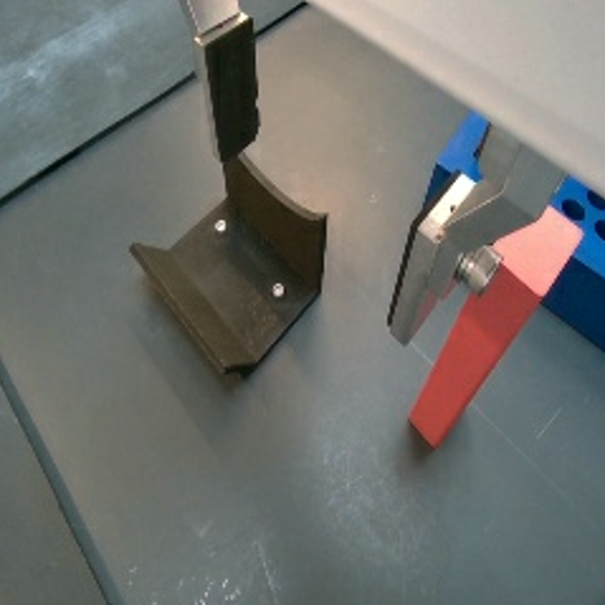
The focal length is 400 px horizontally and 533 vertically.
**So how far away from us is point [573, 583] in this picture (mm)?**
256

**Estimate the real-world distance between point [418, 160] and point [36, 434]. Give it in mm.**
391

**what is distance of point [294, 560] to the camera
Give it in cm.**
25.7

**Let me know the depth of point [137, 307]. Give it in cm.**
33.4

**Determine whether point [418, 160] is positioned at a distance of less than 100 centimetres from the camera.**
yes

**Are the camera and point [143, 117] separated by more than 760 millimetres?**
no

